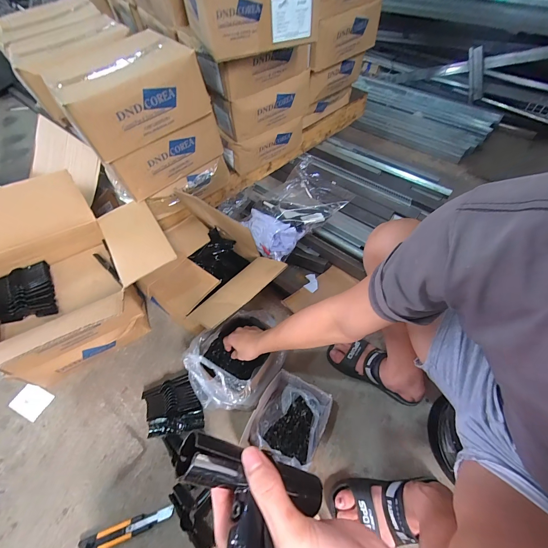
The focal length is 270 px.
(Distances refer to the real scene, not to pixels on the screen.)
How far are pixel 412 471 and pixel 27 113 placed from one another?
231.2 centimetres

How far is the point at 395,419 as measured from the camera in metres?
0.69

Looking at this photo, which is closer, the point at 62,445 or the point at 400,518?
the point at 400,518

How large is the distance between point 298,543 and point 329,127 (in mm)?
1390

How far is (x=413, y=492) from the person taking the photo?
533 millimetres

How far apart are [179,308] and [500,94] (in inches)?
80.36

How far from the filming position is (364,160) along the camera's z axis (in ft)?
3.94

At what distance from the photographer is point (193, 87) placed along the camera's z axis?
2.129 ft

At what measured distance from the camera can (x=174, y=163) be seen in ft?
2.51

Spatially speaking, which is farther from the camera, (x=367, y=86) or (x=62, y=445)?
(x=367, y=86)

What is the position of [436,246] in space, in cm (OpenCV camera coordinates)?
(16.6, -2.8, 28.1)

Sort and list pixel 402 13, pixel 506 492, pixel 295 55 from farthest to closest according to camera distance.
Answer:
pixel 402 13
pixel 295 55
pixel 506 492

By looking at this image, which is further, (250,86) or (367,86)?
(367,86)

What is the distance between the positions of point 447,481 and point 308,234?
74.2 cm

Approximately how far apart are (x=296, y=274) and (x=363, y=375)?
385 mm

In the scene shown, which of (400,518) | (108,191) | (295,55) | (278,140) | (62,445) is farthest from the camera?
(108,191)

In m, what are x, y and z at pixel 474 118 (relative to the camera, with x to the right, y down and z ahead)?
(1.096, -0.852, 1.502)

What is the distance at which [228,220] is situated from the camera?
749 millimetres

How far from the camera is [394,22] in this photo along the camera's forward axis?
1651 millimetres

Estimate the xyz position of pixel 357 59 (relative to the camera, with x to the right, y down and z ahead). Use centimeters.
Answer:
(31.5, -80.9, 103.4)

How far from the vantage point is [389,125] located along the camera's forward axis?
1.49m

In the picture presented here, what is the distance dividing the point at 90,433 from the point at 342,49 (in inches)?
54.44

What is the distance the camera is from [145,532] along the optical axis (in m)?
0.58
